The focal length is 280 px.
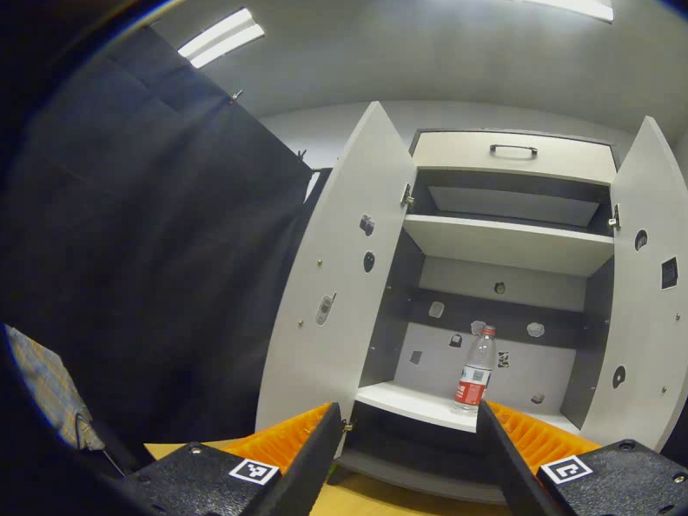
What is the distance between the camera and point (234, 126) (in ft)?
3.182

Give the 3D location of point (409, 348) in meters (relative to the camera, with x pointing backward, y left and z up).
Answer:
(-0.733, -0.177, -0.293)

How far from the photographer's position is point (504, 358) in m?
0.589

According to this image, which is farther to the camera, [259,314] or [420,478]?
[259,314]

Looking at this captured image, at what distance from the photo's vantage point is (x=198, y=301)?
900 millimetres

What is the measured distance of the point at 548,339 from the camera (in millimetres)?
542

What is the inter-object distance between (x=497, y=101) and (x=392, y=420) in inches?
88.57

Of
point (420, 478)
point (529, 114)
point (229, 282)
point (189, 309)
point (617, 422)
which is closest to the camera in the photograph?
point (617, 422)

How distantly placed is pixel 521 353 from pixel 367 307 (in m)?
0.447

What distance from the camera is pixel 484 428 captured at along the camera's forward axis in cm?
10.7

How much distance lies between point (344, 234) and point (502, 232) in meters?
0.328

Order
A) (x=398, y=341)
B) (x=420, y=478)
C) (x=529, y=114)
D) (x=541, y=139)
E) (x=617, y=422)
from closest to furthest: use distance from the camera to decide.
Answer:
(x=617, y=422) < (x=420, y=478) < (x=541, y=139) < (x=398, y=341) < (x=529, y=114)

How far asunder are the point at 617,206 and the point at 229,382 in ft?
4.469

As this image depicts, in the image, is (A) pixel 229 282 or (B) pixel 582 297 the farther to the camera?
(A) pixel 229 282

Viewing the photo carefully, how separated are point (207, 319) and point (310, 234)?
0.778 metres

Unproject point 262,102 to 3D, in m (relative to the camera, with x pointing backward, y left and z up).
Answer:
(-2.430, 0.973, 1.834)

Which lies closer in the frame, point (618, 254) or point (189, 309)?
point (618, 254)

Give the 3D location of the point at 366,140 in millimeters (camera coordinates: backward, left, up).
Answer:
(-434, -27, 226)

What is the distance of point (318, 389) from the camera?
1.322 ft

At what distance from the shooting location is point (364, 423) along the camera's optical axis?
609mm

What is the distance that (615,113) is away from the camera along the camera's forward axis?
3.108 ft

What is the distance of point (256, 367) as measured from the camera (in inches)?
42.50

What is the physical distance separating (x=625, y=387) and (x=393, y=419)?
2.077 ft
